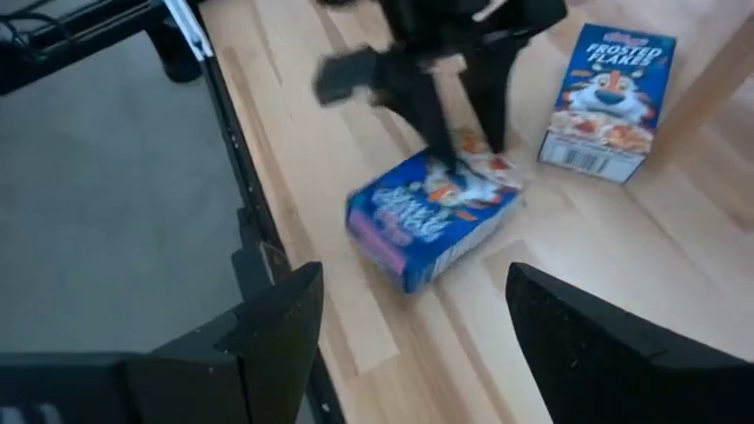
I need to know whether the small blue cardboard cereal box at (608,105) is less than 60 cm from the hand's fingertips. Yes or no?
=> Yes.
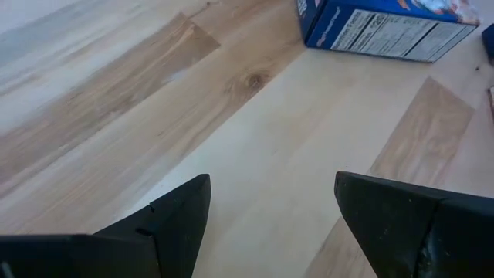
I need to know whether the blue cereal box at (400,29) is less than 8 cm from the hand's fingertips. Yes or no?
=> No.
